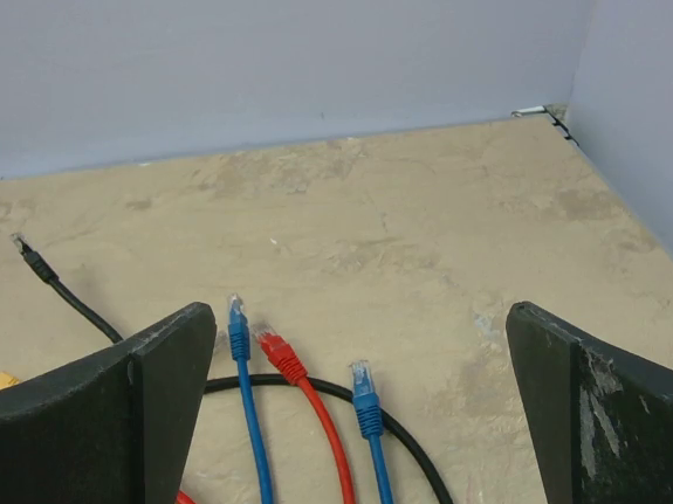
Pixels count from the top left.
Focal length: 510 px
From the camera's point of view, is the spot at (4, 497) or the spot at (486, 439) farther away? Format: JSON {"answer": "spot at (486, 439)"}
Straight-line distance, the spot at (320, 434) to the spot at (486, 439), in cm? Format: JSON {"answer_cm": 9.0}
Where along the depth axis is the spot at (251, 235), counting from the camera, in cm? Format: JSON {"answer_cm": 41.1}
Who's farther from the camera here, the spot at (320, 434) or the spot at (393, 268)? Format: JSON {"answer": "spot at (393, 268)"}
